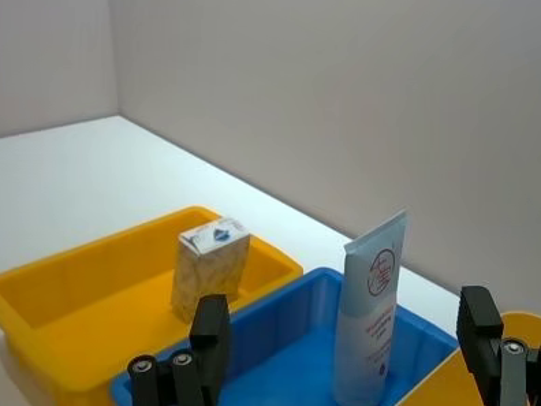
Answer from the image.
Prompt: the camera and the point at x=417, y=398 more than 590 mm apart?
[a] No
[b] Yes
Response: [a]

Prompt: Determine whether the point at x=44, y=313 or the point at x=159, y=56 is closer to the camera.
[a] the point at x=159, y=56
[b] the point at x=44, y=313
Response: [b]

Prompt: Can you tell how far the point at x=400, y=126 is from the camera?
[a] 575 mm
[b] 269 mm
Response: [a]

Prompt: Is the point at x=538, y=310 less than 770 mm from the camera?
[a] No
[b] Yes
Response: [b]

Prompt: What distance is the point at x=14, y=159 from the camera at?
[a] 1467 mm
[b] 847 mm
Response: [b]

